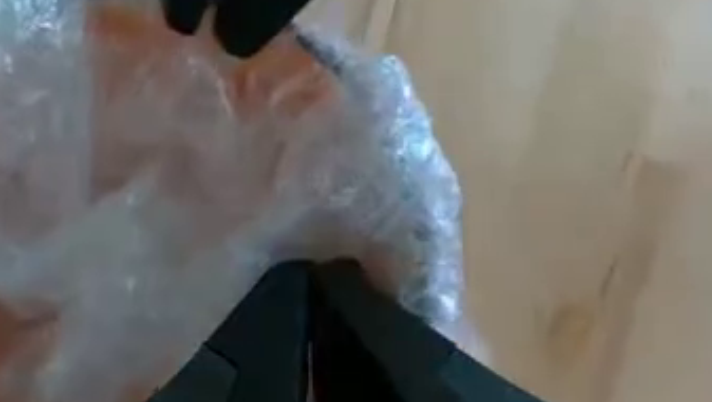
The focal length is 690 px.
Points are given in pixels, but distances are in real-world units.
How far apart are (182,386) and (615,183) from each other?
0.152 metres

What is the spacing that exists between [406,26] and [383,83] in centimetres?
7.4

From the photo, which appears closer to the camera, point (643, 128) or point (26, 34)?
point (26, 34)

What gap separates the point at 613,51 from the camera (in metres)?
0.189

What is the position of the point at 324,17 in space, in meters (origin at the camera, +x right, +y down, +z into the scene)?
(-0.008, -0.045, 0.170)

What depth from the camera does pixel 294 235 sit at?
102 millimetres

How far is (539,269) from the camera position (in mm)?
183

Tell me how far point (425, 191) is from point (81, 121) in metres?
0.060

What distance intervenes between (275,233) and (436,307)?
0.083ft

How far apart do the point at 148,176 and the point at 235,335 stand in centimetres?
4.5

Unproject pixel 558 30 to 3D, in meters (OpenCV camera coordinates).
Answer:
(0.051, -0.044, 0.185)

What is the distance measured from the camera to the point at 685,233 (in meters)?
0.195

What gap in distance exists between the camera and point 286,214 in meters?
0.103

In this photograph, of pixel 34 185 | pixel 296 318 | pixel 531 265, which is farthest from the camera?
pixel 531 265

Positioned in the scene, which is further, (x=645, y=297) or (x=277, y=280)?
(x=645, y=297)

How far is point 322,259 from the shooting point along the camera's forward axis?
0.334 feet

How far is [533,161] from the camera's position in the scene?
183mm

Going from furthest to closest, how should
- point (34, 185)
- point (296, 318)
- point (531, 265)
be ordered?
1. point (531, 265)
2. point (34, 185)
3. point (296, 318)

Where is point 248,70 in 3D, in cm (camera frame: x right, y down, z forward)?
(-1.7, -2.1, 10.9)

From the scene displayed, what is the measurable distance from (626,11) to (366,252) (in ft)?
0.414

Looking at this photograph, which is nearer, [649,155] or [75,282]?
[75,282]

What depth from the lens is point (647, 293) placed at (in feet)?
0.628

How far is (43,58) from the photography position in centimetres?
11.5
